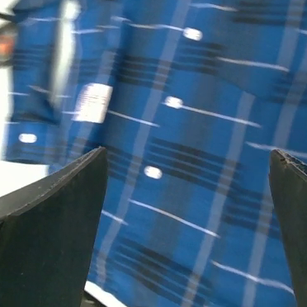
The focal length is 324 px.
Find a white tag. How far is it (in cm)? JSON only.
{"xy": [92, 101], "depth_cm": 39.0}
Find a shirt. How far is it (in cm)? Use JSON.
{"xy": [253, 83], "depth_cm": 34.1}
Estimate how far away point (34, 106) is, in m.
0.451
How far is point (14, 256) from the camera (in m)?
0.070
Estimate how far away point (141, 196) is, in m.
0.376
